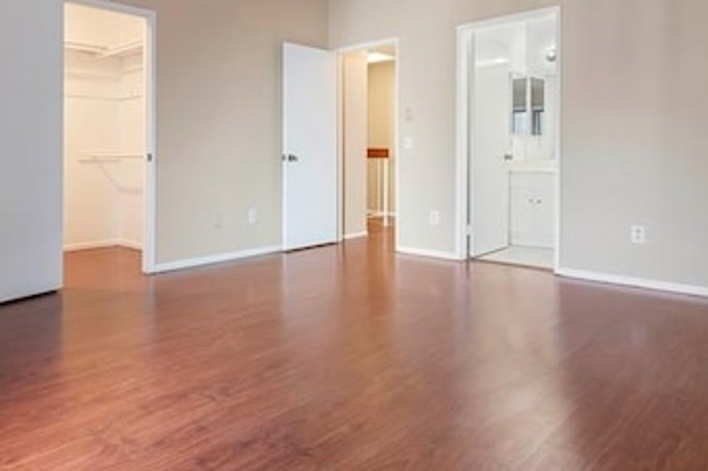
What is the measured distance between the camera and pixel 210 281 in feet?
13.2

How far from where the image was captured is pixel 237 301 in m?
3.48

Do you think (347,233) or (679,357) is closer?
(679,357)

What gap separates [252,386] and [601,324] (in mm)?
1979

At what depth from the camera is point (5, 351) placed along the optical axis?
2.49m

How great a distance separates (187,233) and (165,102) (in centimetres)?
109

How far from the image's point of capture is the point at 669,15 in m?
3.77

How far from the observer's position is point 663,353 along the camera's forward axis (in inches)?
110

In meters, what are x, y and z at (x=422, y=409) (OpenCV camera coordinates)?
(0.23, 0.60, 2.09)

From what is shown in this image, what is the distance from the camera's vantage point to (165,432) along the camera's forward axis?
184 cm

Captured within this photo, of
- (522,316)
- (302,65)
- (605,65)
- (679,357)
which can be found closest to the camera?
(679,357)

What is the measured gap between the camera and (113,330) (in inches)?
112

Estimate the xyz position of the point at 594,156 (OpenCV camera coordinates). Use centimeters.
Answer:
(171, -60, 418)

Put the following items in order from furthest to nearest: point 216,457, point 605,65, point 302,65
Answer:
point 302,65
point 605,65
point 216,457

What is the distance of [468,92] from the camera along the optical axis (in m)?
4.83

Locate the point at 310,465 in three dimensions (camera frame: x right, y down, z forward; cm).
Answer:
(-14, 66, 169)

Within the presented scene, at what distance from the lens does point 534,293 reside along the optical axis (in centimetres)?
387

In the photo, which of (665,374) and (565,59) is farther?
(565,59)

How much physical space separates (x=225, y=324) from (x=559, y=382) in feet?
5.38

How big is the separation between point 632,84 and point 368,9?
250cm

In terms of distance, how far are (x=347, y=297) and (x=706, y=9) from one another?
116 inches

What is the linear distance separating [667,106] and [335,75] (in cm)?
302

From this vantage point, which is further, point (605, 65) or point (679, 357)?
point (605, 65)
